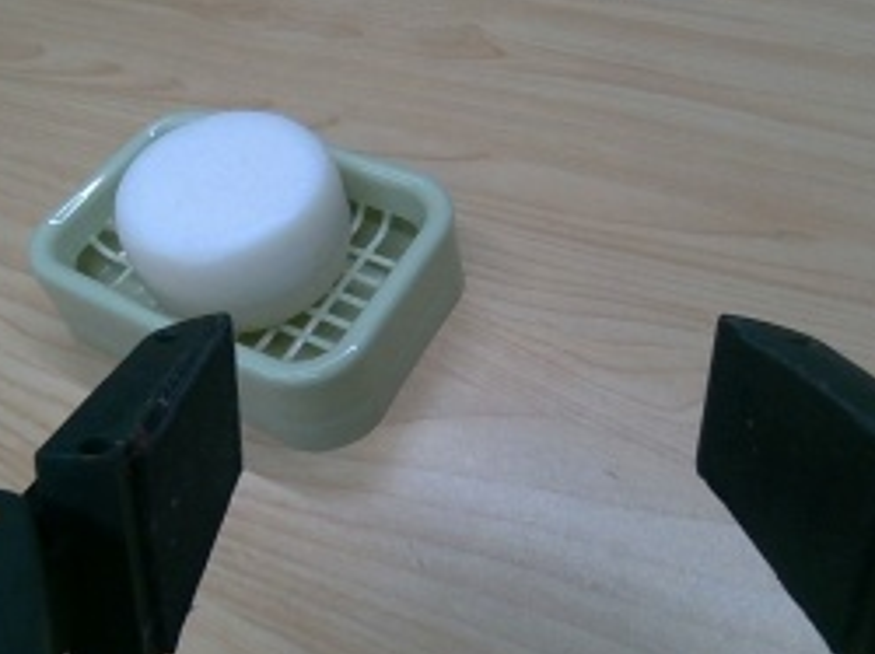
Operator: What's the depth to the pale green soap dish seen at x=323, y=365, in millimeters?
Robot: 195 millimeters.
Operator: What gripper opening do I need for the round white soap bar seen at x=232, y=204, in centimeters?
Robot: 6.3 centimeters.
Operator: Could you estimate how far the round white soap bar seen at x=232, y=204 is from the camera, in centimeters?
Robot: 20.6 centimeters.
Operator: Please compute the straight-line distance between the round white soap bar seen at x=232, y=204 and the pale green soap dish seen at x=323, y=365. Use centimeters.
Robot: 5.1 centimeters.
